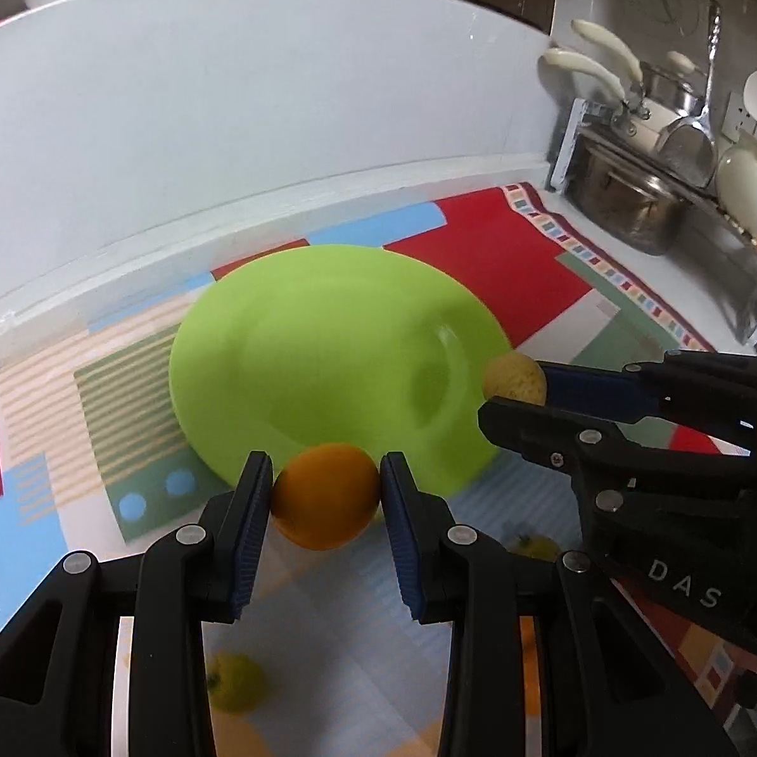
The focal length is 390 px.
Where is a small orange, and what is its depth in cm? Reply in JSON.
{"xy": [324, 498], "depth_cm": 10.3}
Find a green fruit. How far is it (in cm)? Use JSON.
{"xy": [236, 683], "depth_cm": 11.2}
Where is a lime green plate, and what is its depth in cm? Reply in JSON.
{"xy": [360, 346], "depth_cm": 25.5}
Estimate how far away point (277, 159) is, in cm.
27.1
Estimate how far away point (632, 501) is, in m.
0.065
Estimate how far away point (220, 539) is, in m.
0.078
